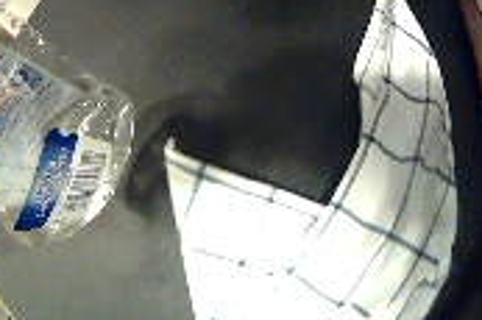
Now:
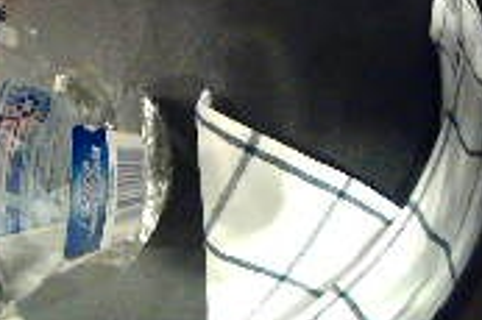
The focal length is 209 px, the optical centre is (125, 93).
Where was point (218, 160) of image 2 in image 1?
[182, 183]
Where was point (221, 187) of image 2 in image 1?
[186, 202]
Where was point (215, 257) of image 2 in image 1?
[189, 255]
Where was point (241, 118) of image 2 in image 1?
[199, 152]
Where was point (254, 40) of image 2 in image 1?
[207, 93]
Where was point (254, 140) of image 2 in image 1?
[204, 169]
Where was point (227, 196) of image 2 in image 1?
[190, 208]
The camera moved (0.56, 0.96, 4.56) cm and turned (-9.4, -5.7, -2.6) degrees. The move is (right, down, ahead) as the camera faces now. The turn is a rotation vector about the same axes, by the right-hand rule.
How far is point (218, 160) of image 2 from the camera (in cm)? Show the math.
In image 1: (182, 183)
Lens distortion: too large to triangulate
Depth: about 9.1 cm
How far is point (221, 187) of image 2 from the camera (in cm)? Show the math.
In image 1: (186, 202)
Lens distortion: too large to triangulate
Depth: about 8.9 cm
